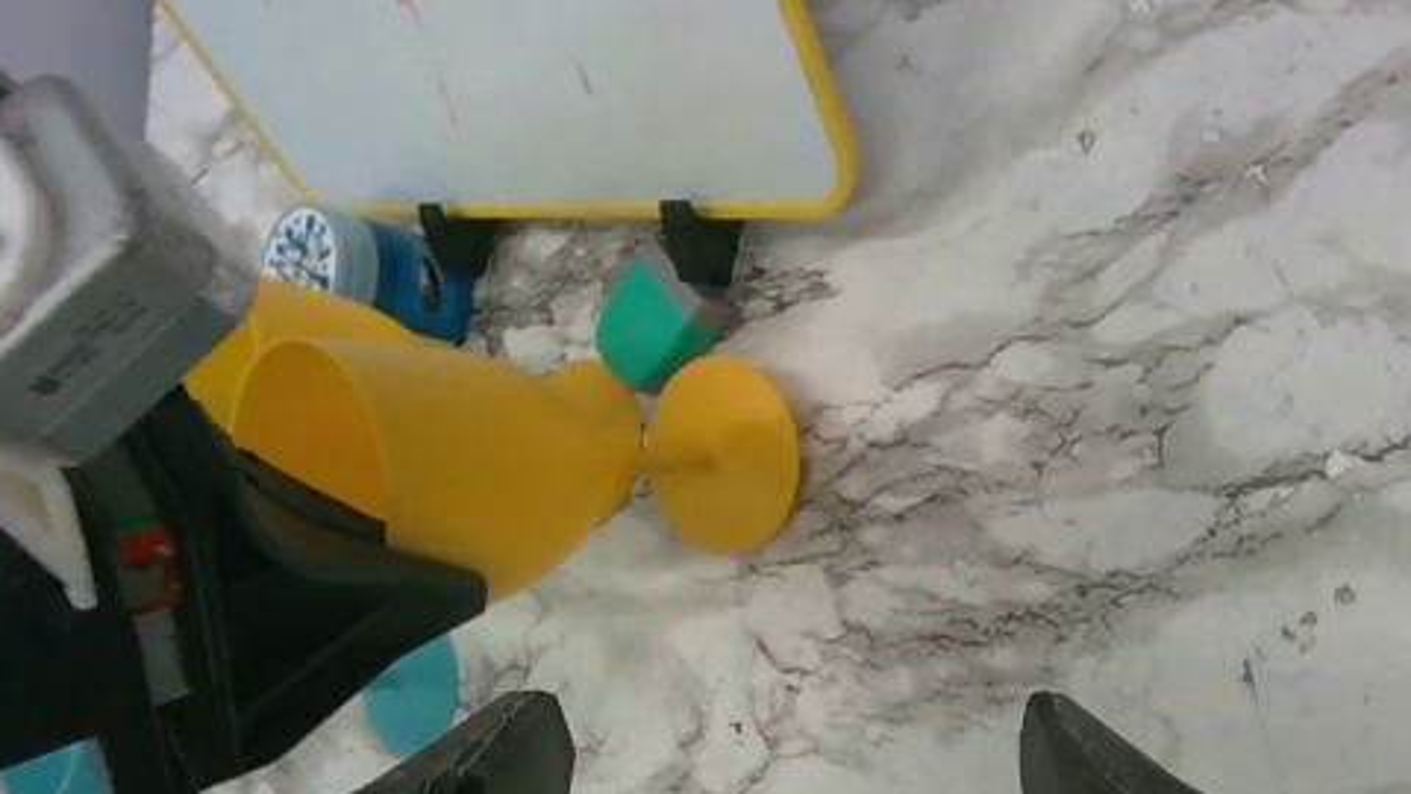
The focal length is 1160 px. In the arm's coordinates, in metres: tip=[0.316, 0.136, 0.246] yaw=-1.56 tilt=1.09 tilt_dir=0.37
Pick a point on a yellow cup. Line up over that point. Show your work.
Yellow cup: at (486, 463)
Going straight down, the gripper lands at: (1264, 701)
Error right in the image ≈ -0.158 m
Error up in the image ≈ 0.068 m
Image right, in the arm's axes = (cos(yaw), sin(yaw)) = (cos(-1.56), sin(-1.56)) = (0.011, -1.000)
Image up, in the arm's axes = (-sin(yaw), cos(yaw)) = (1.000, 0.011)
Move = error right × image right + error up × image up = -0.158 × (0.011, -1.000) + 0.068 × (1.000, 0.011) = (0.066, 0.159) m
Goal = tip + move = (0.316, 0.136) + (0.066, 0.159) = (0.382, 0.295) m
Distance to move = √(0.066² + 0.159²) = 0.172 m
Already lined up (within 0.02 m)? 0.172 ≥ 0.02, so no
